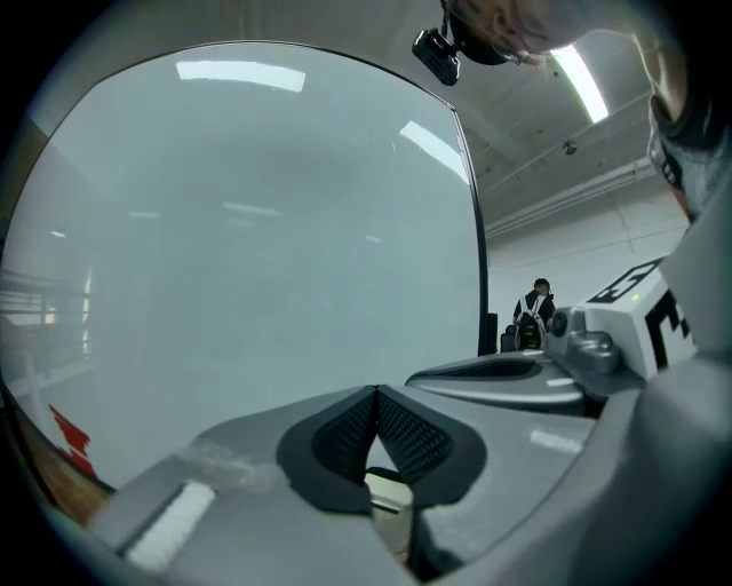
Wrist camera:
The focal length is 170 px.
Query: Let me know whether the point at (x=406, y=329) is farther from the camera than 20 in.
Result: no
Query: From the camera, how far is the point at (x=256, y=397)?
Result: It's about 0.139 m away.
